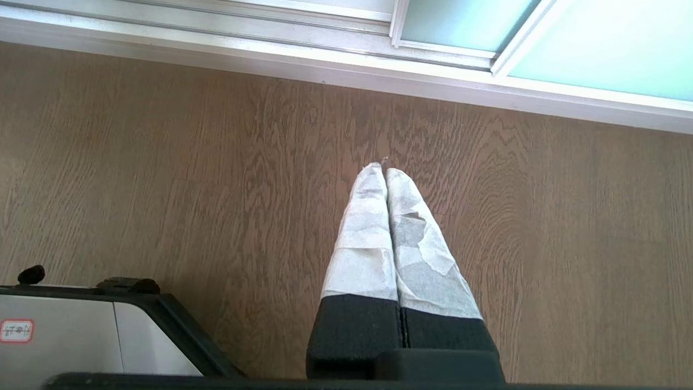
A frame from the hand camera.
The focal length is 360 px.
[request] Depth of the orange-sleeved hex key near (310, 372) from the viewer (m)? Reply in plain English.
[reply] I don't see an orange-sleeved hex key.
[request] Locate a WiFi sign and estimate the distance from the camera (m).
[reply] The camera can't see the WiFi sign from here.
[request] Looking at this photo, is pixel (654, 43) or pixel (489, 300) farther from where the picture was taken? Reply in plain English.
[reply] Out of pixel (654, 43) and pixel (489, 300), the one further from the camera is pixel (489, 300).
